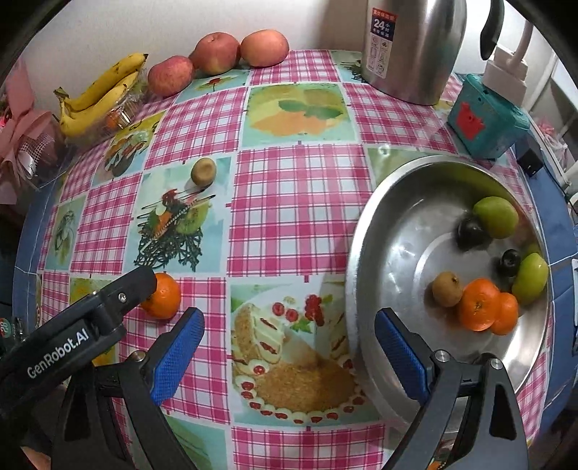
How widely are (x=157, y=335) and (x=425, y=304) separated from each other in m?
0.232

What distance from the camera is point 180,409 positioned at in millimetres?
142

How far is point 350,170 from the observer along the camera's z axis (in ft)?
0.624

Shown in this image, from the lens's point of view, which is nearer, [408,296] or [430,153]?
[408,296]

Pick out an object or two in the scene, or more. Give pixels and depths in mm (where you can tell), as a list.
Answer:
- teal box (484,123)
- steel bowl (361,231): 138 mm
- pink bouquet (22,137)
- tangerine (163,295): 147 mm
- steel kettle (408,47)

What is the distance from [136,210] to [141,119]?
0.195 meters

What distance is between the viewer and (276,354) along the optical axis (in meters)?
0.153

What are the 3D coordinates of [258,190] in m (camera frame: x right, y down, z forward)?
(-0.027, -0.052, 0.192)

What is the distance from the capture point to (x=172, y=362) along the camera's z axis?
0.246 ft

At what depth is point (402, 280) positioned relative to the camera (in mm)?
158

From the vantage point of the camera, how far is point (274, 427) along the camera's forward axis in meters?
0.134

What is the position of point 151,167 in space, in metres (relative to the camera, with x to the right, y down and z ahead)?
(-0.165, -0.098, 0.219)

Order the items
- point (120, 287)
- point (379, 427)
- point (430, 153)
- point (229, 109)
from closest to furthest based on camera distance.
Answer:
point (120, 287) < point (379, 427) < point (430, 153) < point (229, 109)

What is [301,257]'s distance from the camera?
0.564 ft

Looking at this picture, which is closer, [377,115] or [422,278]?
[422,278]

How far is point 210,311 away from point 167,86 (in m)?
0.346

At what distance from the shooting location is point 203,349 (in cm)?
15.8

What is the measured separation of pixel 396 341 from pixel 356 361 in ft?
0.134
